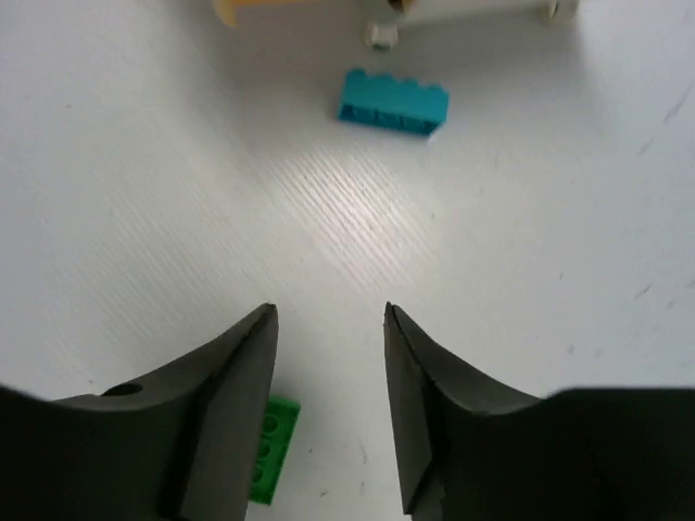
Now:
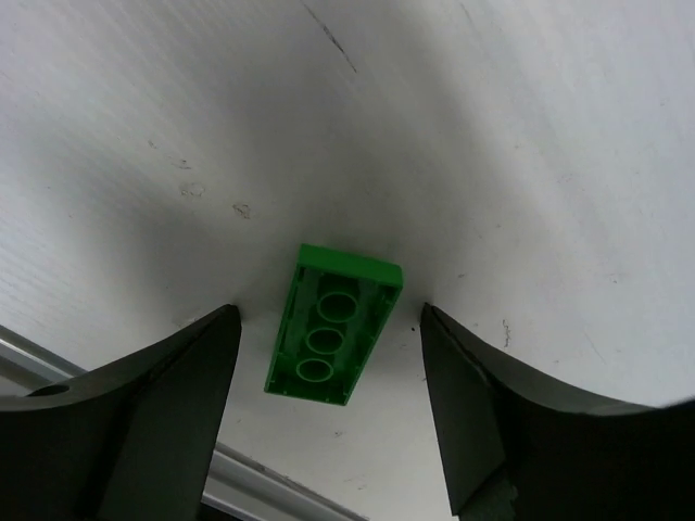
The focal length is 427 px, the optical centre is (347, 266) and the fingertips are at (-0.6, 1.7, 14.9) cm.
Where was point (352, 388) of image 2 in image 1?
[275, 487]
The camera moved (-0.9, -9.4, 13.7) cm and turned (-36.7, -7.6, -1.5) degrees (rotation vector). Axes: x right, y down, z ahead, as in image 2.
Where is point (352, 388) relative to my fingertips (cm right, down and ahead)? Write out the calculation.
Match in image 1: (275, 487)
Lens distortion: small
With the camera's turn undone = (275, 487) rotated by (36.7, 7.6, 1.5) degrees = (337, 194)
Parallax in y = 194 − 388 = -194 px
Pixels from centre = 194 − 266 = -72 px
Depth = (focal length × move down − pixels from centre × move ahead) / parallax = (427 × (-9.4) − (-72) × 13.7) / (-194) = (-4013.8 − (-986.4)) / (-194) = -3027.4 / (-194) = 15.6 cm
Right of the camera = (x − centre x) × depth / focal length = (352 − 347) × 15.6 / 427 = 0.2 cm
Down from the camera = (y − centre y) × depth / focal length = (388 − 266) × 15.6 / 427 = 4.5 cm
From the fingertips = (right, down, depth) − fingertips = (0.2, 4.5, 15.6) − (-0.6, 1.7, 14.9) = (0.8, 2.8, 0.7) cm
Would closing now pinch that exact spot? no
